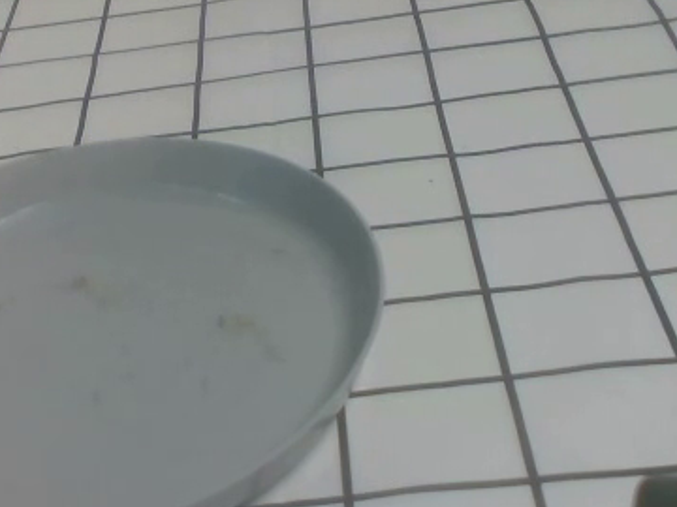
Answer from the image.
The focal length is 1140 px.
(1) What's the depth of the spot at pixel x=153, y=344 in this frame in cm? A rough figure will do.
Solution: 35 cm
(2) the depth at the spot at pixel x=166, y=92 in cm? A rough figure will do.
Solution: 48 cm
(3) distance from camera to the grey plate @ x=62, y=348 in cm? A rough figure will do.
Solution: 36 cm
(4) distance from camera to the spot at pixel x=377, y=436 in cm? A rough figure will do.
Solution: 31 cm
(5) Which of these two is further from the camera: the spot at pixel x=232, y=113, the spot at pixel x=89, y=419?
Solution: The spot at pixel x=232, y=113
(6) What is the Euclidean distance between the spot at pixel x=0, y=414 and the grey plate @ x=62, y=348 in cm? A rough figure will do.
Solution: 3 cm
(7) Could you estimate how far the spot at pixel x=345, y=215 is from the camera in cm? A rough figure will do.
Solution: 37 cm
